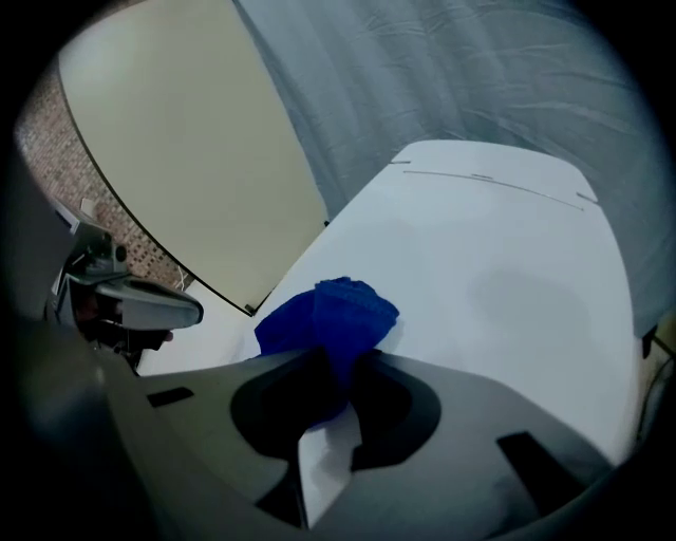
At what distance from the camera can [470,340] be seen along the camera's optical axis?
0.087 metres

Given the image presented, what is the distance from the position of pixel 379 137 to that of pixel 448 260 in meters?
0.571

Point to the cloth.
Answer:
[330, 314]

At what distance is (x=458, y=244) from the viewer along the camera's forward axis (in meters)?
0.133

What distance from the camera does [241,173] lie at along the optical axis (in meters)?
0.590

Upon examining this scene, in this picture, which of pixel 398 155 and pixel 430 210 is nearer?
pixel 430 210

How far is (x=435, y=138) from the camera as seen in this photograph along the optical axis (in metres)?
0.353

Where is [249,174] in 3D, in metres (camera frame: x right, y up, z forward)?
(-0.412, 0.424, 0.618)

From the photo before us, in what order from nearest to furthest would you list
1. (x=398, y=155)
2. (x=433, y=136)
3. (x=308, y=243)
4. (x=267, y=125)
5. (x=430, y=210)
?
(x=430, y=210)
(x=398, y=155)
(x=433, y=136)
(x=267, y=125)
(x=308, y=243)

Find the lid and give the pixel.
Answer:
(496,265)

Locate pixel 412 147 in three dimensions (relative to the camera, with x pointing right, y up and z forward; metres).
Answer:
(0.173, 0.282, 0.304)

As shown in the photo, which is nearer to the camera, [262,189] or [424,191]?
[424,191]

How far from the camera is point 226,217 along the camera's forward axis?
0.610 meters

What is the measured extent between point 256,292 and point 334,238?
2.551 feet

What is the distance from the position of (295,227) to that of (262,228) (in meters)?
0.191

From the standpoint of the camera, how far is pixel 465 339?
0.089 m

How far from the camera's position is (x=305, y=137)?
688 millimetres

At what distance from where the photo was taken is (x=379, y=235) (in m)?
0.181

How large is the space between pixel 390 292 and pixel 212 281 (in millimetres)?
816
